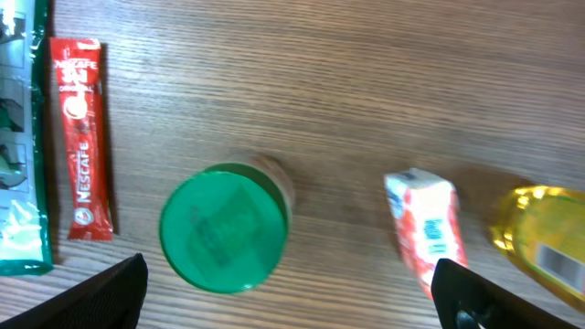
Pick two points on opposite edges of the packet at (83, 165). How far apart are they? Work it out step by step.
Physical size ≈ 15.2 cm
Opposite edges: (75, 40), (88, 239)
Apparent size = √((88 - 75)² + (239 - 40)²) = 199 px
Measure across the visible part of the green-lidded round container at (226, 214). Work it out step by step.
Physical size ≈ 6.2 cm
Opposite edges: (163, 208), (287, 233)
Apparent size = √((287 - 163)² + (233 - 208)²) = 126 px
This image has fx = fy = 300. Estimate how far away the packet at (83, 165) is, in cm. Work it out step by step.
Distance from the camera = focal length × physical size / apparent size = 300 × 15.2 / 199 = 22.9 cm
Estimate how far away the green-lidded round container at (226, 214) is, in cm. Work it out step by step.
Distance from the camera = focal length × physical size / apparent size = 300 × 6.2 / 126 = 14.8 cm
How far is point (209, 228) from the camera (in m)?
0.145
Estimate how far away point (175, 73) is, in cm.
22.1
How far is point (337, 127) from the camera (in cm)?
21.9
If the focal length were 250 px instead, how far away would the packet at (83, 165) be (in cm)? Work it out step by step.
Distance from the camera = focal length × physical size / apparent size = 250 × 15.2 / 199 = 19.1 cm
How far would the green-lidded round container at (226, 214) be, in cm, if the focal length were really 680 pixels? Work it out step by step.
Distance from the camera = focal length × physical size / apparent size = 680 × 6.2 / 126 = 33.5 cm
